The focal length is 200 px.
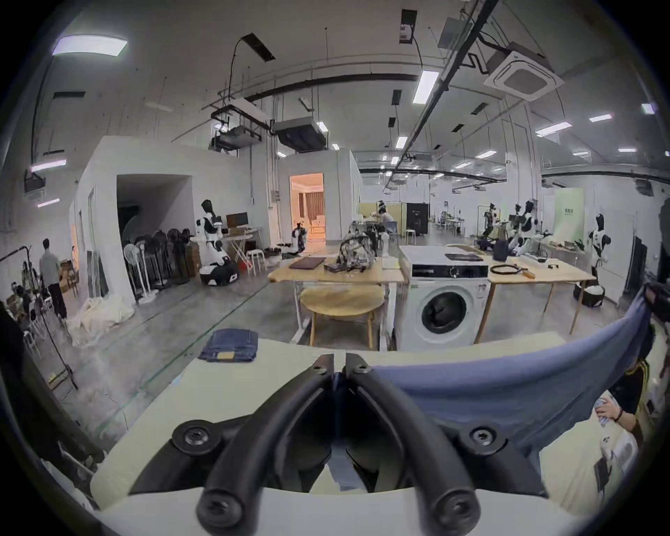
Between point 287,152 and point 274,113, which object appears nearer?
point 274,113

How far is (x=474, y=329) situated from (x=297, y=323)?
1.745 metres

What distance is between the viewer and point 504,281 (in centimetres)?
110.2

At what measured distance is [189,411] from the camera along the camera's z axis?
45.1 cm

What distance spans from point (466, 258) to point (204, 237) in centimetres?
373.1

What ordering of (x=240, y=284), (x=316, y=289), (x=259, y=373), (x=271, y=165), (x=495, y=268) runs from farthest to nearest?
(x=271, y=165) > (x=240, y=284) > (x=316, y=289) > (x=495, y=268) > (x=259, y=373)

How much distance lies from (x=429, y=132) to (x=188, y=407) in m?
10.242

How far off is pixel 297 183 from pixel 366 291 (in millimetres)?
5741

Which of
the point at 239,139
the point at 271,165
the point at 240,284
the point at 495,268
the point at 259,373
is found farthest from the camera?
the point at 271,165

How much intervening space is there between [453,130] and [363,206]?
592.3cm

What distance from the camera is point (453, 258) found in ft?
4.139

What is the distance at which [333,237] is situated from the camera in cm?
623.0

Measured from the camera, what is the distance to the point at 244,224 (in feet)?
16.482

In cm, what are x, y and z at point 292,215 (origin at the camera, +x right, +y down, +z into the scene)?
(-141.3, -174.4, 627.1)

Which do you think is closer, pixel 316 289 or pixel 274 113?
pixel 316 289

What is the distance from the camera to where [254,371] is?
0.709 meters

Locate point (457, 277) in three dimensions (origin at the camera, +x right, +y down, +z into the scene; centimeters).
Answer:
(80.6, 6.2, 115.1)

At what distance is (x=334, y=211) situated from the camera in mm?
6020

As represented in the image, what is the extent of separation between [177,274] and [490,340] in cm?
576.8

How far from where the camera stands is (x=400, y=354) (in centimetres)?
81.9

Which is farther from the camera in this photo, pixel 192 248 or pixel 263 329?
pixel 192 248

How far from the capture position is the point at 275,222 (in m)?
6.010

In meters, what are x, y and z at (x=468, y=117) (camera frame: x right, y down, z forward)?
(5.329, -6.042, 5.181)
